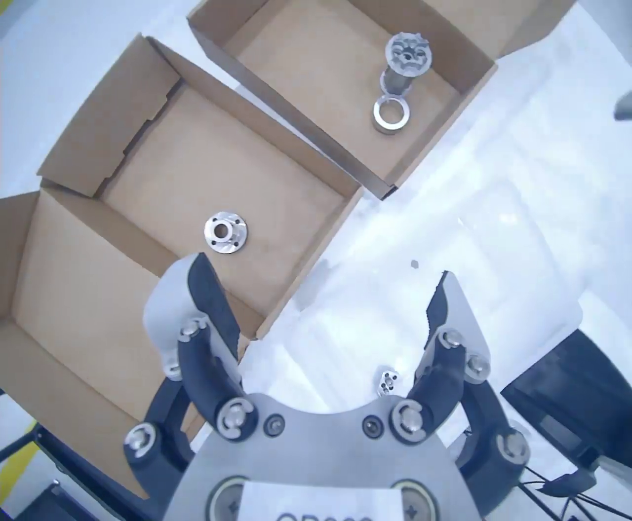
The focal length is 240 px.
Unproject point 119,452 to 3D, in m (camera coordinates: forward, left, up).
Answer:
(0.269, 0.238, -0.236)

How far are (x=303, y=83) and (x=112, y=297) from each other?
37.5 cm

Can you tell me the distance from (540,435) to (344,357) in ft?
2.52

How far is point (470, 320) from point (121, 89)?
427mm

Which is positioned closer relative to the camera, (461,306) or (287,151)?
(461,306)

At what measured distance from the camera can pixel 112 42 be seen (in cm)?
32.8

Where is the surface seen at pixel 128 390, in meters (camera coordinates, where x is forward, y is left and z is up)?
(0.289, 0.233, -0.164)

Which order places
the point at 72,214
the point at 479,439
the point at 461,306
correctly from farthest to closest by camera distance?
the point at 72,214 > the point at 461,306 > the point at 479,439

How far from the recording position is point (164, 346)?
0.282ft

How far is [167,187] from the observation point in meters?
0.33

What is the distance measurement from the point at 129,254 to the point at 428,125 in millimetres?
422

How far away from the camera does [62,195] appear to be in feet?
0.89

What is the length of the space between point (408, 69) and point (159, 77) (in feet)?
1.07

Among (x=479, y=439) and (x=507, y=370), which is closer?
(x=479, y=439)

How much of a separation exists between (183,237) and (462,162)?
0.41m

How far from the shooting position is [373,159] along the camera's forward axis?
1.104 ft

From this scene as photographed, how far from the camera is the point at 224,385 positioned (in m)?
0.07

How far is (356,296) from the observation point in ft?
1.09

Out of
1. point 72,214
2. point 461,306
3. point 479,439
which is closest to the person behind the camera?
point 479,439

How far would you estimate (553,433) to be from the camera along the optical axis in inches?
24.24

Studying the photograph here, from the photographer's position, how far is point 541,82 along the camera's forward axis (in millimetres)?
329

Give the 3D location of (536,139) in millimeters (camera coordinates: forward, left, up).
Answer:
(333, -346, 187)

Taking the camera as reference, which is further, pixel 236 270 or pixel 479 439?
pixel 236 270
